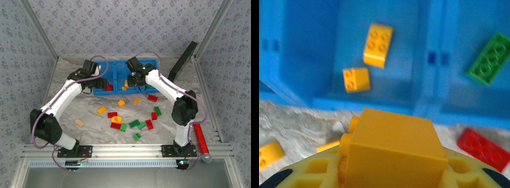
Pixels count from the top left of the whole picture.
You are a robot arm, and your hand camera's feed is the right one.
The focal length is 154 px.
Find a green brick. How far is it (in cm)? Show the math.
Location: (488, 58)
Edges: (481, 51), (502, 67)
Size in pixels = sqrt((502 - 481)^2 + (67 - 51)^2) = 26 px
Actual size: about 3.3 cm
Depth = focal length * actual size / size in pixels = 154 * 3.3 / 26 = 19.5 cm
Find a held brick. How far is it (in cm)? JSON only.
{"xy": [392, 145], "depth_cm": 5.7}
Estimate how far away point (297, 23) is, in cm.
15.8
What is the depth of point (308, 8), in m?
0.173
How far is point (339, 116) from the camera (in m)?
0.253
